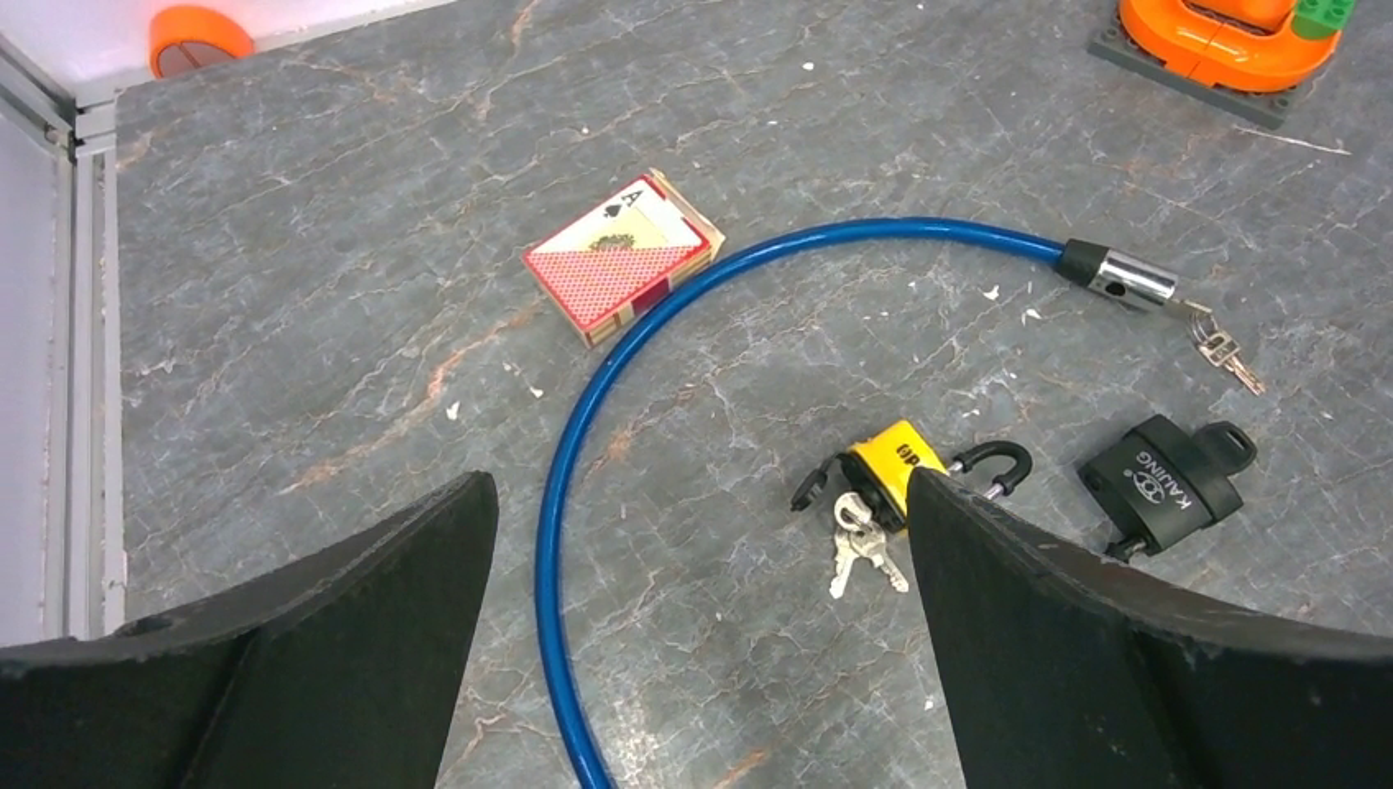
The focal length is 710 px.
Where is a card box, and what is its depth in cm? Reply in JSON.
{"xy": [621, 257], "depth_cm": 40.5}
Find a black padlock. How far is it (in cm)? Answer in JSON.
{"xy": [1162, 482], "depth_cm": 34.2}
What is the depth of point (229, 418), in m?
0.400
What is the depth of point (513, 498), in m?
0.376
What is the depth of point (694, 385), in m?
0.397
